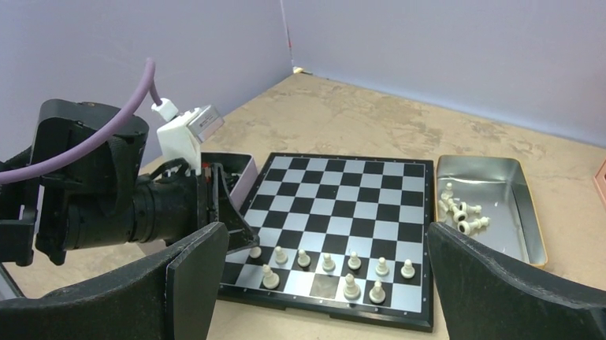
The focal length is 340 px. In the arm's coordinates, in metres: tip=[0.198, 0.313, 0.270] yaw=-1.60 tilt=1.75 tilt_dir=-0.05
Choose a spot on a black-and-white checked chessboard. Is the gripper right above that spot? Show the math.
Black-and-white checked chessboard: at (336, 205)
Spot straight below the gripper: below the image
Gap right in the image: about -0.016 m
Gap up in the image: about 0.265 m
Image right, in the arm's axes = (cos(yaw), sin(yaw)) = (cos(-1.60), sin(-1.60)) = (-0.029, -1.000)
Image up, in the arm's axes = (-sin(yaw), cos(yaw)) = (1.000, -0.029)
Move = gap right * image right + gap up * image up = -0.016 * (-0.029, -1.000) + 0.265 * (1.000, -0.029) = (0.265, 0.008) m
New position = tip + move = (0.198, 0.313) + (0.265, 0.008) = (0.463, 0.321) m
Length of the move = sqrt(0.265^2 + 0.008^2) = 0.265 m
Lined up (within 0.02 m)? 0.265 >= 0.02, so no
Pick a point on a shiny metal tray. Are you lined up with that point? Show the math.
Shiny metal tray: at (487, 179)
Spot straight below the gripper: below the image
Gap right in the image: about 0.214 m
Gap up in the image: about 0.305 m
Image right, in the arm's axes = (cos(yaw), sin(yaw)) = (cos(-1.60), sin(-1.60)) = (-0.029, -1.000)
Image up, in the arm's axes = (-sin(yaw), cos(yaw)) = (1.000, -0.029)
Move = gap right * image right + gap up * image up = 0.214 * (-0.029, -1.000) + 0.305 * (1.000, -0.029) = (0.299, -0.223) m
New position = tip + move = (0.198, 0.313) + (0.299, -0.223) = (0.497, 0.090) m
Length of the move = sqrt(0.299^2 + (-0.223)^2) = 0.373 m
Lined up (within 0.02 m)? 0.373 >= 0.02, so no
